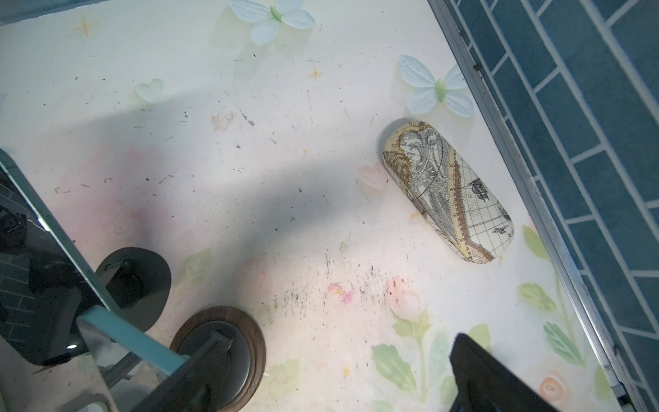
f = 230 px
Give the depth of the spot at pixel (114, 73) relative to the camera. 29.6 centimeters
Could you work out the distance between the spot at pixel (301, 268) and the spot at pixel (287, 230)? 4.2 centimeters
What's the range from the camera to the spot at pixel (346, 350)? 23.5 centimeters
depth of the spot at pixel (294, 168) 27.4 centimeters
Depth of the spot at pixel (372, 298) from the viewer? 24.5 centimeters
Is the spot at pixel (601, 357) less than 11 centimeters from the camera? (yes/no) No
